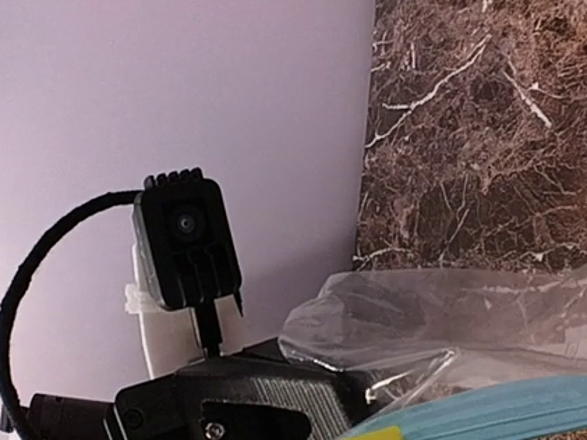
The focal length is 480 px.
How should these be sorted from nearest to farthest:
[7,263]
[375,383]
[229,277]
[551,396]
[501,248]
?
[551,396]
[375,383]
[229,277]
[501,248]
[7,263]

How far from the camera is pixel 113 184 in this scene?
0.644 m

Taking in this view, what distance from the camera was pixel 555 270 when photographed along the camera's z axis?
1.014ft

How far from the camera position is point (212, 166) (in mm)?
680

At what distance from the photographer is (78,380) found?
620 millimetres

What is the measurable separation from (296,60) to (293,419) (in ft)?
2.118

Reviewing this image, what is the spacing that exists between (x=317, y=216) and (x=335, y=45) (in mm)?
277

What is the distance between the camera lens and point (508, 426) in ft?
0.255

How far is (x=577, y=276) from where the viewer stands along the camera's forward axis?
0.940ft

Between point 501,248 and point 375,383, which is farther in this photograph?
point 501,248

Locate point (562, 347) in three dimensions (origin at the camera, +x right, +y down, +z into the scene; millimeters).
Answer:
(182, 84, 280)

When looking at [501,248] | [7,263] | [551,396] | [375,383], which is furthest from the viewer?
[7,263]

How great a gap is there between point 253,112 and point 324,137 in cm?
11.5

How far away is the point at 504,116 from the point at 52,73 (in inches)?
23.51

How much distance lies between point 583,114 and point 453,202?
0.175m

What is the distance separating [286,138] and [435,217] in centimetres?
30.1

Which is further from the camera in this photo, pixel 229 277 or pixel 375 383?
pixel 229 277

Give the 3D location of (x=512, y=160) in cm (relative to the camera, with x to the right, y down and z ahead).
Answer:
(18.3, -5.1, 37.0)

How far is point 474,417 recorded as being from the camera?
0.082 meters

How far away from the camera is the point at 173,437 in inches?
6.06

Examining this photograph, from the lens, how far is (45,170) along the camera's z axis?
2.024 ft

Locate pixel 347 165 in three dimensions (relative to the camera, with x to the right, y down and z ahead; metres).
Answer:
(0.084, -0.085, 0.731)

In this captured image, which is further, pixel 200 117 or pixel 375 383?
pixel 200 117
